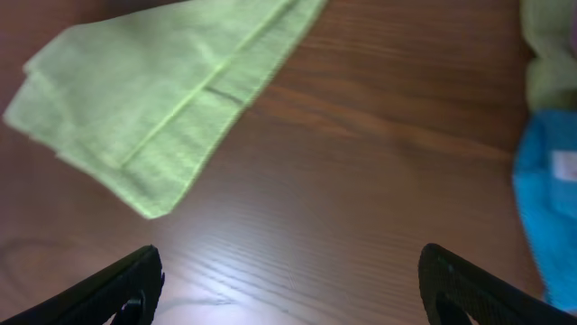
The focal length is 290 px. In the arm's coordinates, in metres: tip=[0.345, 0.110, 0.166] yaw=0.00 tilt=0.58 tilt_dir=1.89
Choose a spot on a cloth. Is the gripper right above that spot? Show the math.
Cloth: pixel (545, 163)
Spot straight below the gripper: (325, 221)
Error right in the image ≈ 0.167 m
Error up in the image ≈ 0.048 m
Image right, in the arm's axes = (cos(yaw), sin(yaw)) = (cos(0.00), sin(0.00)) = (1.000, 0.000)
Image up, in the arm's axes = (-sin(yaw), cos(yaw)) = (0.000, 1.000)
Move = error right · image right + error up · image up = 0.167 · (1.000, 0.000) + 0.048 · (0.000, 1.000) = (0.167, 0.048) m
Goal = tip + move = (0.345, 0.110) + (0.167, 0.048) = (0.512, 0.158) m
Length of the move = √(0.167² + 0.048²) = 0.174 m
Lined up (within 0.02 m)? 0.174 ≥ 0.02, so no
